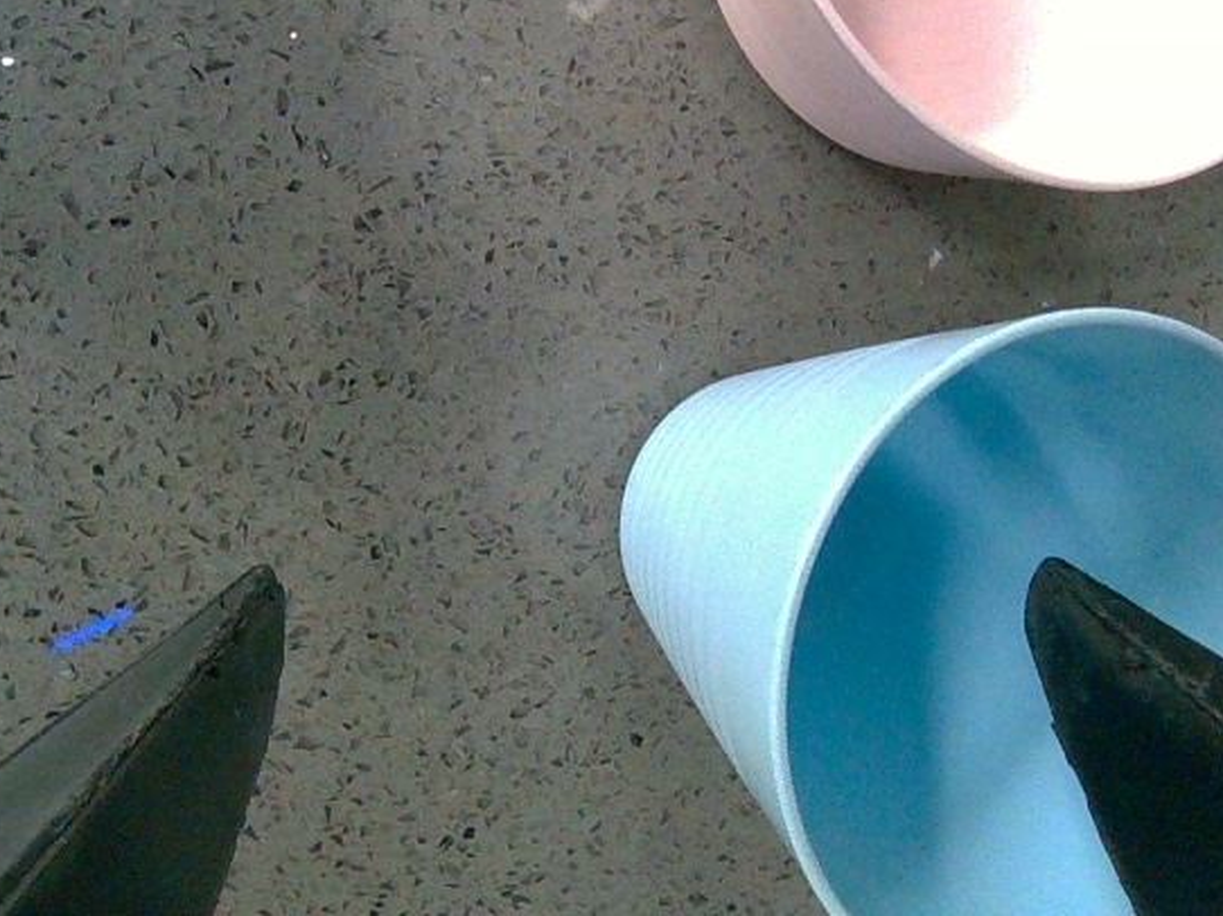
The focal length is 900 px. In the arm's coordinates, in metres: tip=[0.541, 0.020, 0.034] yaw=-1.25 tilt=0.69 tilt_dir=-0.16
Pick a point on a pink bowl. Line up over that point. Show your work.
Pink bowl: pixel (1066, 12)
Spot straight below the gripper: (489, 533)
Error right in the image ≈ 0.108 m
Error up in the image ≈ 0.104 m
Image right, in the arm's axes = (cos(yaw), sin(yaw)) = (cos(-1.25), sin(-1.25)) = (0.315, -0.949)
Image up, in the arm's axes = (-sin(yaw), cos(yaw)) = (0.949, 0.315)
Move = error right × image right + error up × image up = 0.108 × (0.315, -0.949) + 0.104 × (0.949, 0.315) = (0.133, -0.070) m
Target = tip + move = (0.541, 0.020) + (0.133, -0.070) = (0.674, -0.050) m
Distance to move = √(0.133² + (-0.070)²) = 0.150 m
Lined up already (within 0.02 m)? 0.150 ≥ 0.02, so no
